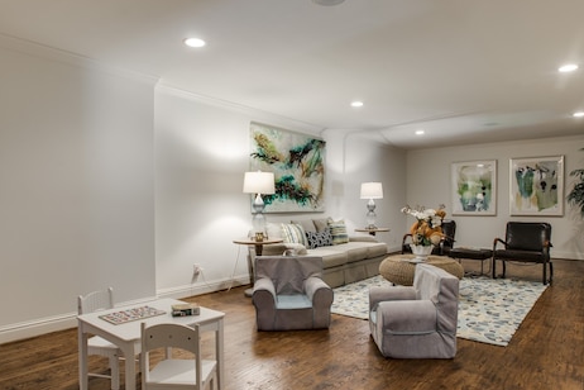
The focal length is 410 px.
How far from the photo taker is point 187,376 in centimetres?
216

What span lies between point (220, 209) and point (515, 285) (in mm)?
4282

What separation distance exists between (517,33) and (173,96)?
3.71 metres

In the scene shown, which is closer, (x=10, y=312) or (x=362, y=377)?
(x=362, y=377)

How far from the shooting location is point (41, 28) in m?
3.35

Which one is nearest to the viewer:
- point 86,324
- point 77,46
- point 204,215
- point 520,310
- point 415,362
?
point 86,324

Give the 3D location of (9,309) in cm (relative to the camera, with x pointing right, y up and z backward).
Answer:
(-243, -99, -353)

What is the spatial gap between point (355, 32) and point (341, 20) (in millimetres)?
252

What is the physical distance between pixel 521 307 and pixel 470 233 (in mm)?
5450

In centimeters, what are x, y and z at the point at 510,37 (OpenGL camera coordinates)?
(182, 131, -349)

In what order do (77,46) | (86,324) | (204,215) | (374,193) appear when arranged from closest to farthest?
(86,324) < (77,46) < (204,215) < (374,193)

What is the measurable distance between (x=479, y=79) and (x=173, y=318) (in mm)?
4100

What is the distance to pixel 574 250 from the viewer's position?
8.59 meters

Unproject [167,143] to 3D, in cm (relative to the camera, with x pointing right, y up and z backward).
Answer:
(-150, 61, -502)

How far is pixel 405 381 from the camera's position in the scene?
109 inches

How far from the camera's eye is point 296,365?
10.1 feet

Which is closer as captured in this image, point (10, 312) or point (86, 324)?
point (86, 324)

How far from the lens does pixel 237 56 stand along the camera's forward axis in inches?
155

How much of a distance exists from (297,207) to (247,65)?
3165 millimetres

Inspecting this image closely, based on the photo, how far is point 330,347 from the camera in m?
3.44

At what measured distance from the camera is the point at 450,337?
316 centimetres

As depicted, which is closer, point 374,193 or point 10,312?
point 10,312

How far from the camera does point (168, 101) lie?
5.07m
